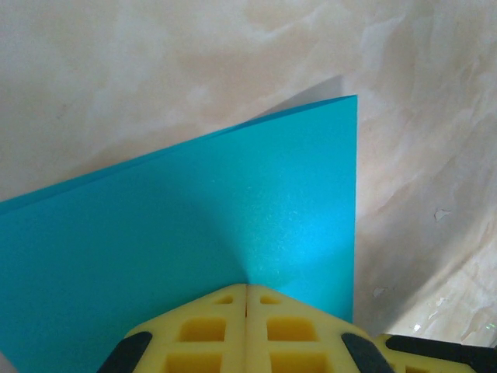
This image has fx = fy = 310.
Q: Which way should the end effector shift to line up with the small whitish fleck @ column 440, row 213, left or right?
1) left 2) right
A: 2
Q: Looking down the gripper's axis, how far ahead of the tips is the small whitish fleck @ column 440, row 213?
1) 6.4 cm 2) 3.2 cm
A: 1
Q: What planar move lines the claw up with the teal paper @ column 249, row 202, no forward motion?
1) right by 0.1 cm, then up by 3.3 cm 2) right by 0.1 cm, then down by 3.3 cm
A: 1
